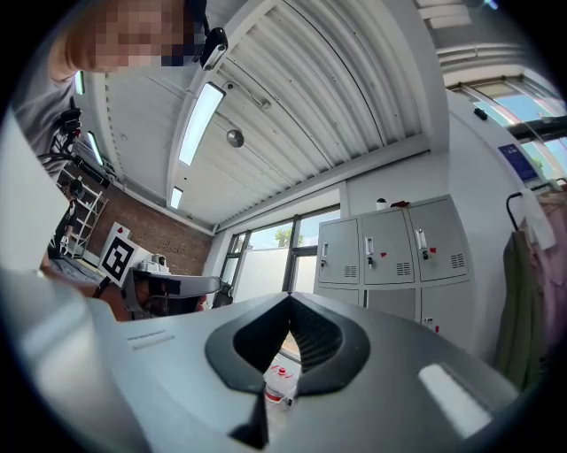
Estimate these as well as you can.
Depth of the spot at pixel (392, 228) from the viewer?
650 millimetres.
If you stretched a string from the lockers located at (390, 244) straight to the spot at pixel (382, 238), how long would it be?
59 millimetres.
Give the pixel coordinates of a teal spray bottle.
Teal spray bottle not found.
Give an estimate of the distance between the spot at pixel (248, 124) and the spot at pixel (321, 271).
1780 millimetres.
